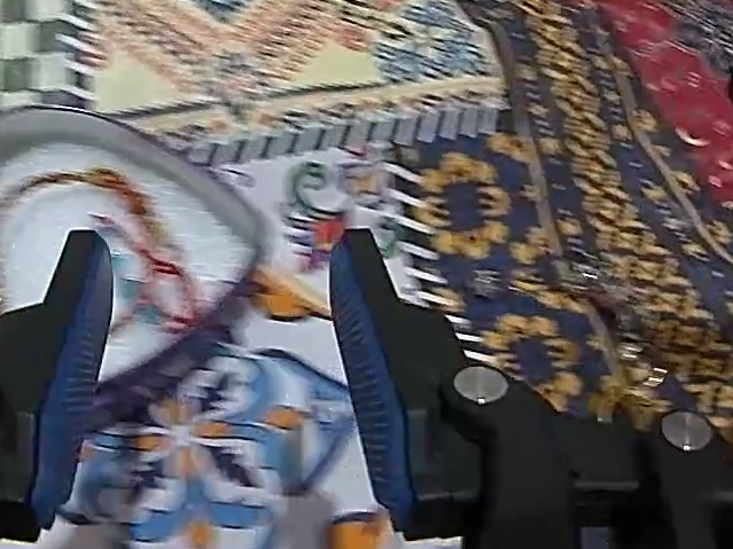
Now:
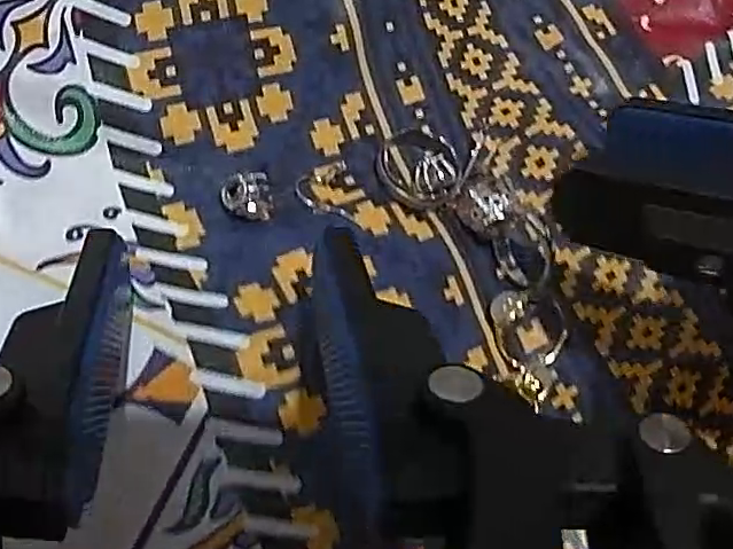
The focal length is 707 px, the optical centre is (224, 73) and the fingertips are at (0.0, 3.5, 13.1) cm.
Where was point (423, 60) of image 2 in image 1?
[577, 208]
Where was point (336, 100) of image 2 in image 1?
[530, 231]
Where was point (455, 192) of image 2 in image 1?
[595, 286]
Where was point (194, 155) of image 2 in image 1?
[454, 260]
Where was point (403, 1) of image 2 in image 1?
[566, 171]
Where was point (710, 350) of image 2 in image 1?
out of view
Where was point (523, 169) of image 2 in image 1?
[636, 274]
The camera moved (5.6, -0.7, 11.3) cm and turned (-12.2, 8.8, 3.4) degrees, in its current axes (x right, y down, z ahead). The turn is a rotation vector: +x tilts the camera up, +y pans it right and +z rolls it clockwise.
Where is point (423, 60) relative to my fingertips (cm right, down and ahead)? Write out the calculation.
Same point in image 1: (577, 208)
Lens distortion: too large to triangulate
Depth ≈ 18.7 cm
Right of the camera = (x - centre x) * depth / focal length = (423 - 224) * 18.7 / 707 = 5.3 cm
Down from the camera = (y - centre y) * depth / focal length = (60 - 73) * 18.7 / 707 = -0.3 cm
From the fingertips = (right, down, depth) - fingertips = (5.3, -0.3, 18.7) - (0.0, 3.5, 13.1) = (5.3, -3.8, 5.6) cm
Would the fingertips close on that exact spot? no
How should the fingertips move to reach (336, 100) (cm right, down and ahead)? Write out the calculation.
Same point in image 1: (530, 231)
Lens distortion: too large to triangulate
Depth ≈ 17.6 cm
Right of the camera = (x - centre x) * depth / focal length = (336 - 224) * 17.6 / 707 = 2.8 cm
Down from the camera = (y - centre y) * depth / focal length = (100 - 73) * 17.6 / 707 = 0.7 cm
From the fingertips = (right, down, depth) - fingertips = (2.8, 0.7, 17.6) - (0.0, 3.5, 13.1) = (2.8, -2.8, 4.5) cm
Would the fingertips close on that exact spot? no
